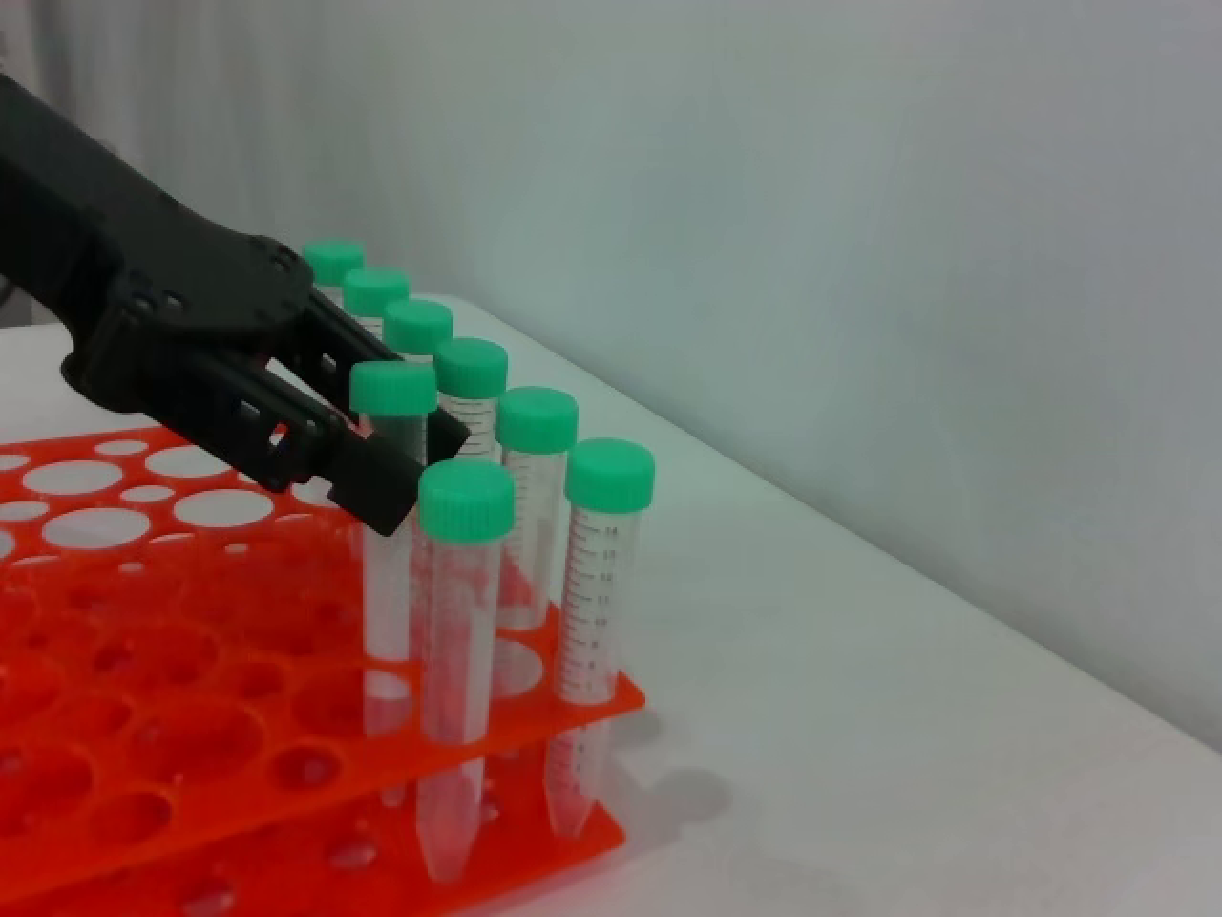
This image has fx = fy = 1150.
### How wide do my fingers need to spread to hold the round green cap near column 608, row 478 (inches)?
0.8

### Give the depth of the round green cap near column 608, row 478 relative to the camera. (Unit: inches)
9.8

